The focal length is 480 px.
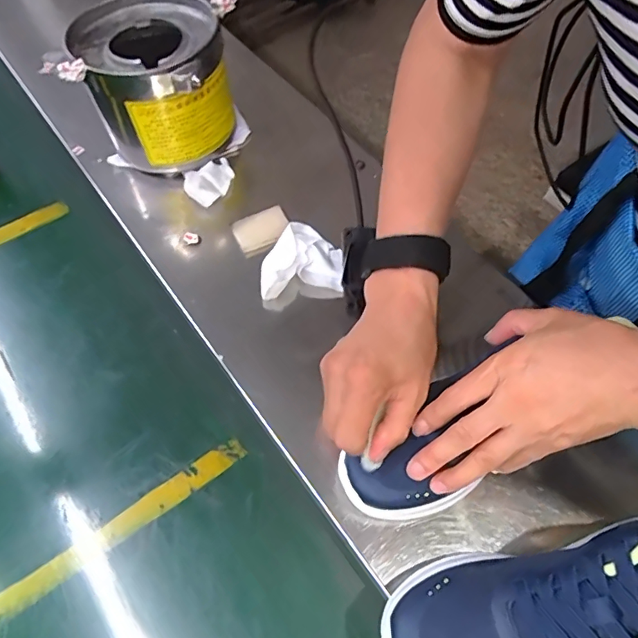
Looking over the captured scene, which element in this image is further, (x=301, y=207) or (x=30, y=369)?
(x=301, y=207)

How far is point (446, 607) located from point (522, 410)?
0.123m

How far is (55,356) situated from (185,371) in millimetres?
123

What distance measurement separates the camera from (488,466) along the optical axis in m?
0.287

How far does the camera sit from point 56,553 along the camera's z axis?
0.351 metres

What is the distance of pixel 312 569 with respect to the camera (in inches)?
13.67

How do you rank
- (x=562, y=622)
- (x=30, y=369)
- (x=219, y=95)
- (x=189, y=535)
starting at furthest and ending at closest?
(x=219, y=95)
(x=30, y=369)
(x=189, y=535)
(x=562, y=622)

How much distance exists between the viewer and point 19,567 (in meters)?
0.348

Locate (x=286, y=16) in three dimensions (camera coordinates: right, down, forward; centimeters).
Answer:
(-11.6, -108.6, 180.2)

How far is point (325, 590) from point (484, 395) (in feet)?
0.618

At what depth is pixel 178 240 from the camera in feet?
1.542

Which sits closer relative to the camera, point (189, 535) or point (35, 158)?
point (189, 535)

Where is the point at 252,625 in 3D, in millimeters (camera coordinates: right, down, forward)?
(-47, 219, 325)

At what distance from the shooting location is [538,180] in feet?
4.629

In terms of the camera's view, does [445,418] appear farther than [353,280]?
No

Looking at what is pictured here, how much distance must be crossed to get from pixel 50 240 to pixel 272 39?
1571 mm

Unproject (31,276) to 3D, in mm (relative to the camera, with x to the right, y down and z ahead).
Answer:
(-300, -43, 501)

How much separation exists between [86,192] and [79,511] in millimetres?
405

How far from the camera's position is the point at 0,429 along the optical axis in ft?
1.344

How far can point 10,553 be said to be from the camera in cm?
35.7

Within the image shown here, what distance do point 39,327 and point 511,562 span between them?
452mm

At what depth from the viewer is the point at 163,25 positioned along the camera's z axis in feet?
1.642

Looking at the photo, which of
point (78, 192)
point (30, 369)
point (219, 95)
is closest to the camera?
point (30, 369)
